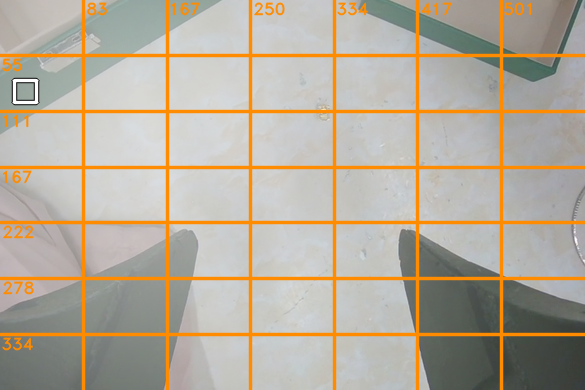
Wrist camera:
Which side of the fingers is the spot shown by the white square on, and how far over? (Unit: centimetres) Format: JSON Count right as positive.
{"right_cm": -17.9}
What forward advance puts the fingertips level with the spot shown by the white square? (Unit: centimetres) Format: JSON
{"estimate_cm": 11.9}
